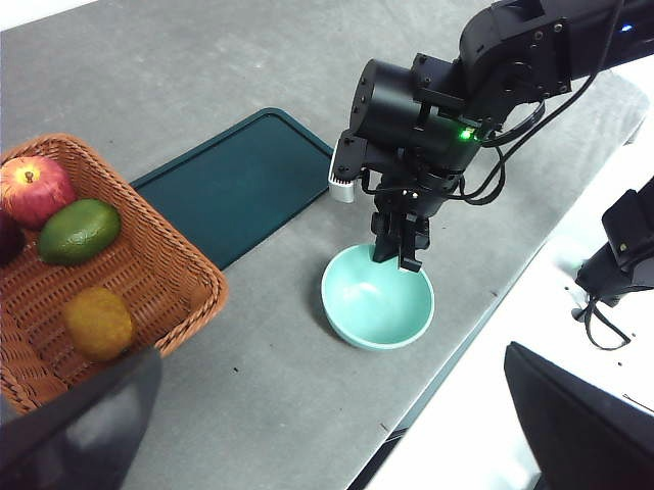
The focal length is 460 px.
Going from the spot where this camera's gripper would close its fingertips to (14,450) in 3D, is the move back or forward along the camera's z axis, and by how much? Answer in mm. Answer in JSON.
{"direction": "back", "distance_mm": 48}

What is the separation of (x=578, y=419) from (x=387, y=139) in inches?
12.99

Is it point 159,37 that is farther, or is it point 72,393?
point 159,37

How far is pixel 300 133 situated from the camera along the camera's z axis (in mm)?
663

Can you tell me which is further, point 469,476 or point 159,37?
point 159,37

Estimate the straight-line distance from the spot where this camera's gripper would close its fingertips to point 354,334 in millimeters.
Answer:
383

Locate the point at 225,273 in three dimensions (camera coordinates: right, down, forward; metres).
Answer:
(-0.124, 0.031, 0.527)

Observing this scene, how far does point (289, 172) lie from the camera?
0.622 m

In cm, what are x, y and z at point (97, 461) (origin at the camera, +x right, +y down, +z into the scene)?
(-4.8, 4.4, 9.5)

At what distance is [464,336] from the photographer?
1.749 feet

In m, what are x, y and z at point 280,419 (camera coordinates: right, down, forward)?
(-0.052, 0.168, 0.450)

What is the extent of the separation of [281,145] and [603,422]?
602mm

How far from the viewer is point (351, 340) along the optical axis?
0.479m

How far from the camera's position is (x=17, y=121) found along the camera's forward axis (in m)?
0.598

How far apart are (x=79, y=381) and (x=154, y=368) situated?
0.377m

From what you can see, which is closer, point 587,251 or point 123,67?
point 587,251

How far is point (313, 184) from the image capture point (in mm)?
617

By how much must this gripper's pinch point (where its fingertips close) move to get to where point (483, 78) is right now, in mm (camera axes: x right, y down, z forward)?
(106, -151, 212)

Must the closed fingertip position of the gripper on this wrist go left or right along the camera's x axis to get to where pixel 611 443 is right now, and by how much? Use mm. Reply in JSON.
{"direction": "right", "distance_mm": 47}

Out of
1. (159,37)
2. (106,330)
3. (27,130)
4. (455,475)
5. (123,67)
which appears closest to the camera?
(106,330)

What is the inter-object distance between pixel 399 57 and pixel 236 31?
0.921 ft

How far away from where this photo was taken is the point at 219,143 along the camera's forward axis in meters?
0.630

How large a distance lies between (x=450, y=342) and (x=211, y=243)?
0.976ft

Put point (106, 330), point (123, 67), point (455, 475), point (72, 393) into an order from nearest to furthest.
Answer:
1. point (72, 393)
2. point (106, 330)
3. point (455, 475)
4. point (123, 67)

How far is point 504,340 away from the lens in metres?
0.538

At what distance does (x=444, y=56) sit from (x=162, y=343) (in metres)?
0.699

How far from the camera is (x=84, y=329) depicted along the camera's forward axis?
41.4 cm
